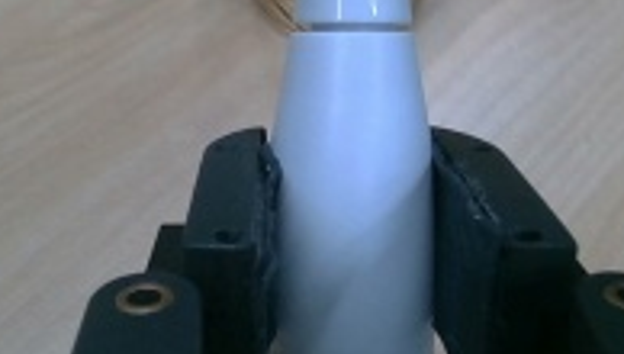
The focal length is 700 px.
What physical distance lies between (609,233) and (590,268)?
1.5 cm

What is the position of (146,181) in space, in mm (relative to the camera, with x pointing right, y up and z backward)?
(-57, -1, -236)

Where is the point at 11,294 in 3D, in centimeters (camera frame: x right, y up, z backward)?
(-9.7, -3.8, -22.1)

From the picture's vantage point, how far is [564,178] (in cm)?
24.0

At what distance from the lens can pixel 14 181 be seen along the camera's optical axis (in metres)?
0.235

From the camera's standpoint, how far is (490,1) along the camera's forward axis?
266mm

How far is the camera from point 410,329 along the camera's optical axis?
3.65 inches

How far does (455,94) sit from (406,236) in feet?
0.547

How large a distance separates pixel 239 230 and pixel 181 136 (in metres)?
0.172

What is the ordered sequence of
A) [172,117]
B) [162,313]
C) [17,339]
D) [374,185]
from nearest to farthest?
[162,313] < [374,185] < [17,339] < [172,117]

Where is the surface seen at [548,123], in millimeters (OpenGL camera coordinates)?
(82, 19, -247)

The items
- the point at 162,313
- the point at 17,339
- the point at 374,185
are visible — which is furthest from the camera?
the point at 17,339

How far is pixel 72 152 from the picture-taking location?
24.0 cm

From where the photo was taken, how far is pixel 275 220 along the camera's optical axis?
9.4cm

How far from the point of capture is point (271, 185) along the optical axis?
3.69 inches

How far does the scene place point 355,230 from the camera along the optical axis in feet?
0.299

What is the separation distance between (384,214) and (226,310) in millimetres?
26

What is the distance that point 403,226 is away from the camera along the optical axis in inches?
3.64

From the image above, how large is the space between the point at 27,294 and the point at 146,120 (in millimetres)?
71

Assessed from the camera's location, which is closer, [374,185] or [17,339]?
[374,185]

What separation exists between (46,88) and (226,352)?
0.657ft

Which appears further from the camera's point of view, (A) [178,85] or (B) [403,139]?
(A) [178,85]
